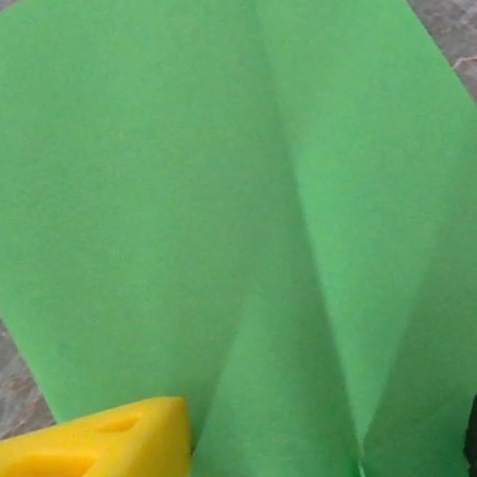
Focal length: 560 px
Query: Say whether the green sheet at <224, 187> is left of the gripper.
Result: yep
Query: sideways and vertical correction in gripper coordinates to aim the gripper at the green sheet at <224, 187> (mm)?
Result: It's 18mm left and 33mm up.
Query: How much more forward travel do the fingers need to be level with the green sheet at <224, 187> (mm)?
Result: Estimated 24mm.
